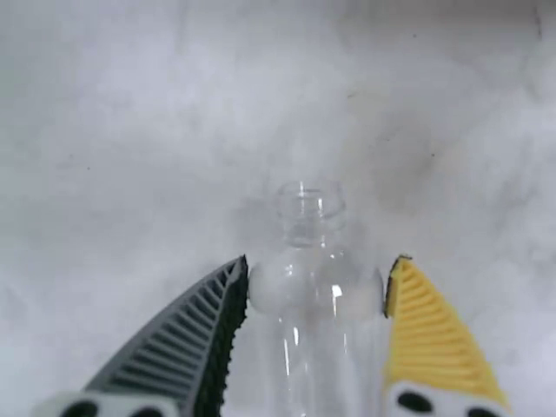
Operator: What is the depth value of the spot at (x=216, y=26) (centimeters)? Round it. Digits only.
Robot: 12
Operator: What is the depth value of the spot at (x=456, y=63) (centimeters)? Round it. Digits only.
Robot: 13
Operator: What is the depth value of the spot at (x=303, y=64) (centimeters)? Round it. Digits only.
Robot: 13
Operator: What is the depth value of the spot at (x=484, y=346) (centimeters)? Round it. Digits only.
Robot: 16
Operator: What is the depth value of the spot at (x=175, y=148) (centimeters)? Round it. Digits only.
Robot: 14
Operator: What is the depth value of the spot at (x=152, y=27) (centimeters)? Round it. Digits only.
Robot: 12
